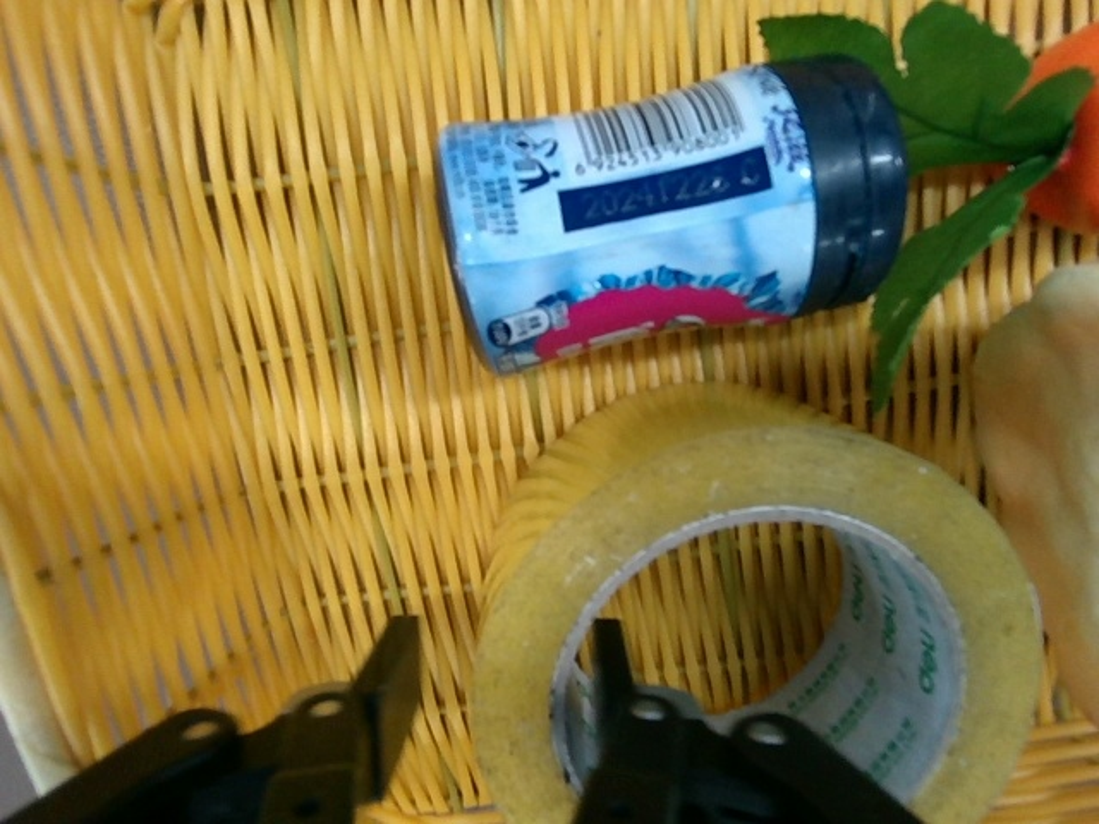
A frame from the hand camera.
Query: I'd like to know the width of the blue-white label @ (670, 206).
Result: 4.1 cm.
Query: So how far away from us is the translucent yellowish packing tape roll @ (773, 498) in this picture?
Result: 11.8 cm.
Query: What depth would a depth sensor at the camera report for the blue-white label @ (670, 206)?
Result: 11.2 cm.
